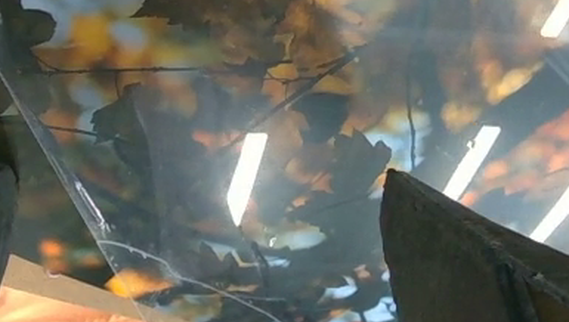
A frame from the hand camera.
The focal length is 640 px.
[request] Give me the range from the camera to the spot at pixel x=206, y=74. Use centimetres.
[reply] 14.0 centimetres.
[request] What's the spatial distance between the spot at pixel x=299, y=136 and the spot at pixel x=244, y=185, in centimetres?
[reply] 2.0 centimetres.
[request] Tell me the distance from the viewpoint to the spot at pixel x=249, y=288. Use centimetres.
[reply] 19.9 centimetres.
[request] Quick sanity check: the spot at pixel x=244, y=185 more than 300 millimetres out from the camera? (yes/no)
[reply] No.
